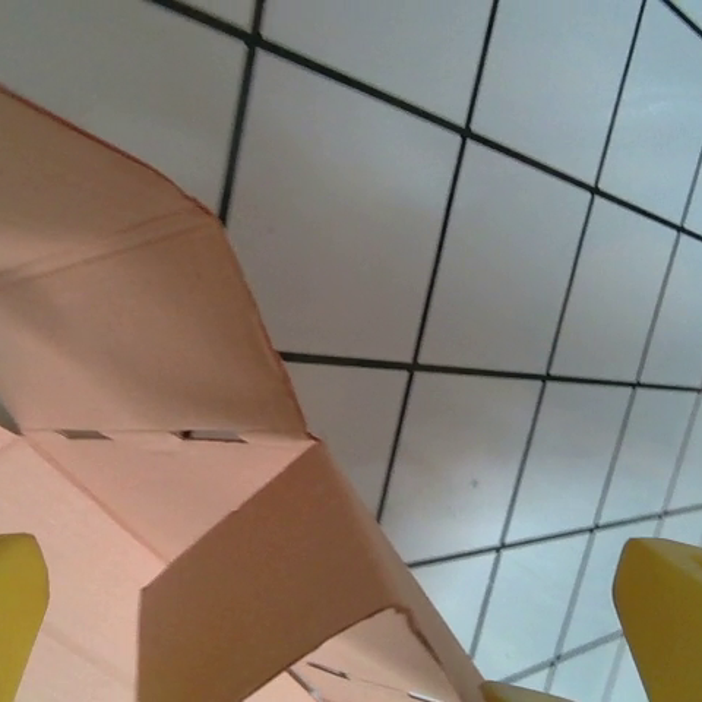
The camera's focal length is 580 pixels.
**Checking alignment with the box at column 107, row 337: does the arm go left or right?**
left

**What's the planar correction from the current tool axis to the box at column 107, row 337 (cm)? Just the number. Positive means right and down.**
[-4.6, -2.2]

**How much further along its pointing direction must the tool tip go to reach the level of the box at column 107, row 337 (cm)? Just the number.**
4.0

